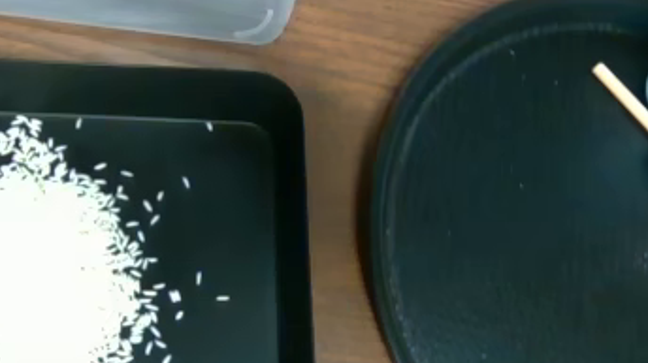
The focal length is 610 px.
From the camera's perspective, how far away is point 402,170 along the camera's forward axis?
361 mm

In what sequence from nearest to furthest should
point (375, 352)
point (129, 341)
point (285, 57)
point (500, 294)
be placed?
1. point (129, 341)
2. point (375, 352)
3. point (500, 294)
4. point (285, 57)

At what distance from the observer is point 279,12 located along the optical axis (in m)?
0.341

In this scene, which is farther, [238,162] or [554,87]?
[554,87]

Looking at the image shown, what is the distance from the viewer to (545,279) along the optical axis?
0.357 m

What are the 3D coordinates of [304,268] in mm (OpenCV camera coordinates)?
(-11, 44, 308)

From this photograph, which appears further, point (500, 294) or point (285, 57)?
point (285, 57)

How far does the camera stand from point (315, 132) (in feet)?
1.186

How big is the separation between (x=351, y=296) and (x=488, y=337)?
0.077 metres

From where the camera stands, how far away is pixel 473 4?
1.391 ft

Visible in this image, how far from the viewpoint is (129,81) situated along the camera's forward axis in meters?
0.320

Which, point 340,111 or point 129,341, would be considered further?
point 340,111

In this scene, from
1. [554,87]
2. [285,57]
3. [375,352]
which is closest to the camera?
[375,352]

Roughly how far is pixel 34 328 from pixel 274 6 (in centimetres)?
20.8

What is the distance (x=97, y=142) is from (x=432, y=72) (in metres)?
0.201

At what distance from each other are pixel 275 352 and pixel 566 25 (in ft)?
0.955

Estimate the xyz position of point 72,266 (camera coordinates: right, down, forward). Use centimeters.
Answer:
(-12.8, 4.3, 29.7)

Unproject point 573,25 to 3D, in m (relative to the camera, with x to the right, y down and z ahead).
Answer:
(0.165, -0.104, 0.429)

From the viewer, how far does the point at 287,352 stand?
307 mm

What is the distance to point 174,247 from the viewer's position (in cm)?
31.4

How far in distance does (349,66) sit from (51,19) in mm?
179

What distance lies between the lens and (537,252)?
362mm

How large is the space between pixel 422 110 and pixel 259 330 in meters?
0.166
